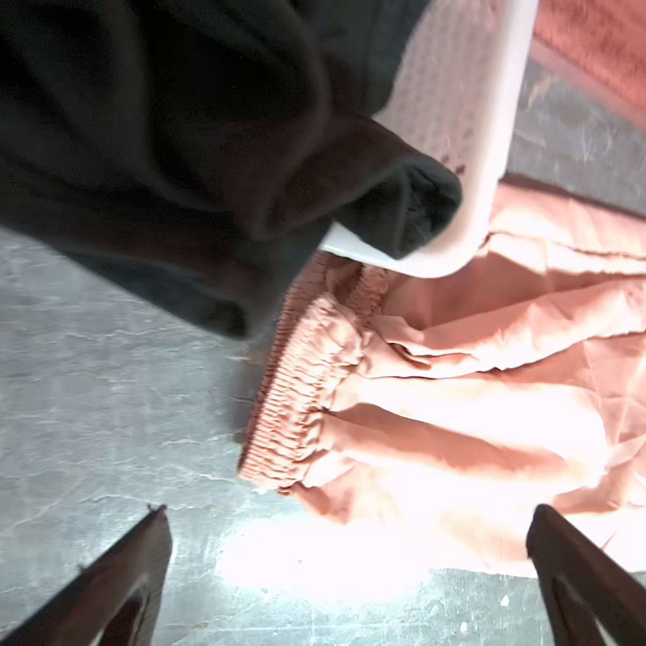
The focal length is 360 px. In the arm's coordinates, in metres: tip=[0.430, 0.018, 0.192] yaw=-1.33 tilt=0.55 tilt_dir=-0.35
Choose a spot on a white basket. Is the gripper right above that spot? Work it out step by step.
White basket: pixel (449, 111)
Spot straight below the gripper: (274, 404)
Gap right in the picture ≈ 0.101 m
Gap up in the picture ≈ 0.168 m
Picture right, in the arm's axes = (cos(yaw), sin(yaw)) = (cos(-1.33), sin(-1.33)) = (0.238, -0.971)
Picture up, in the arm's axes = (-sin(yaw), cos(yaw)) = (0.971, 0.238)
Move = gap right × picture right + gap up × picture up = 0.101 × (0.238, -0.971) + 0.168 × (0.971, 0.238) = (0.187, -0.058) m
New position = tip + move = (0.430, 0.018) + (0.187, -0.058) = (0.617, -0.040) m
Length of the move = √(0.187² + (-0.058)²) = 0.196 m
Lined up (within 0.02 m)? 0.196 ≥ 0.02, so no
